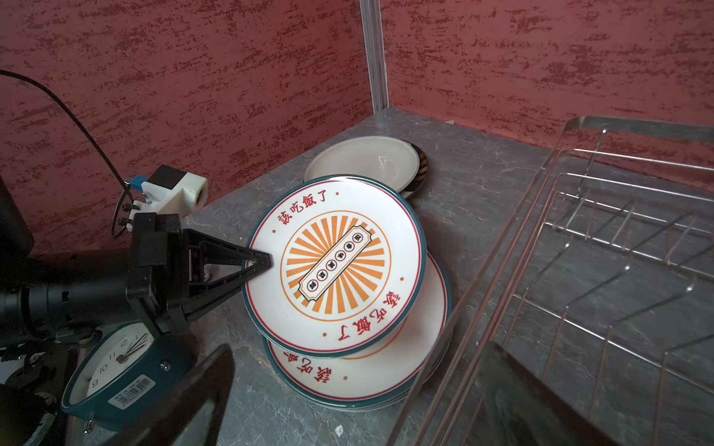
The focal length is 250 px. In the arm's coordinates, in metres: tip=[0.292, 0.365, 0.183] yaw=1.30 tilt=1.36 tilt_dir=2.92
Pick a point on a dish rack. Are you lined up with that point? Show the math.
Dish rack: at (588, 293)
Where the gripper would land if lowered straight down: below the image
Gap right in the image ≈ 0.212 m
Gap up in the image ≈ 0.109 m
Image right, in the arm's axes = (cos(yaw), sin(yaw)) = (cos(1.30), sin(1.30)) = (0.267, 0.964)
Image up, in the arm's axes = (-sin(yaw), cos(yaw)) = (-0.964, 0.267)
Move = gap right · image right + gap up · image up = 0.212 · (0.267, 0.964) + 0.109 · (-0.964, 0.267) = (-0.048, 0.233) m
New position = tip + move = (0.292, 0.365) + (-0.048, 0.233) = (0.244, 0.598) m
Distance to move = √((-0.048)² + 0.233²) = 0.238 m
Lined up (within 0.02 m)? 0.238 ≥ 0.02, so no
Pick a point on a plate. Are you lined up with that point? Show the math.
Plate: at (340, 234)
Where the gripper would land if lowered straight down: below the image
Gap right in the image ≈ -0.028 m
Gap up in the image ≈ 0.156 m
Image right, in the arm's axes = (cos(yaw), sin(yaw)) = (cos(1.30), sin(1.30)) = (0.267, 0.964)
Image up, in the arm's axes = (-sin(yaw), cos(yaw)) = (-0.964, 0.267)
Move = gap right · image right + gap up · image up = -0.028 · (0.267, 0.964) + 0.156 · (-0.964, 0.267) = (-0.158, 0.015) m
New position = tip + move = (0.292, 0.365) + (-0.158, 0.015) = (0.134, 0.380) m
Distance to move = √((-0.158)² + 0.015²) = 0.159 m
Lined up (within 0.02 m)? 0.159 ≥ 0.02, so no
